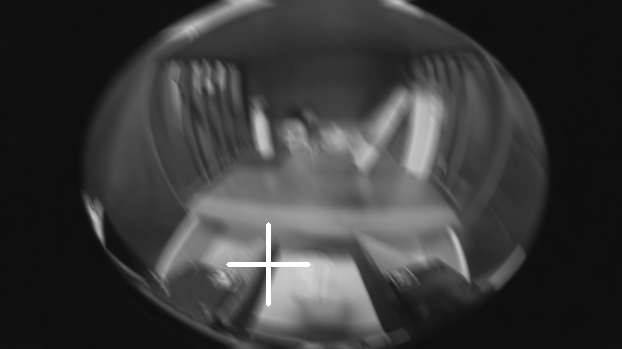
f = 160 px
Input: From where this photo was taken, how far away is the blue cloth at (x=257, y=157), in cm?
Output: 40.7 cm.
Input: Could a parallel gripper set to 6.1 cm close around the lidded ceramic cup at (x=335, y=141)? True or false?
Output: False.
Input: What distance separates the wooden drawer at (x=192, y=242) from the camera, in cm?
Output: 23.1 cm.
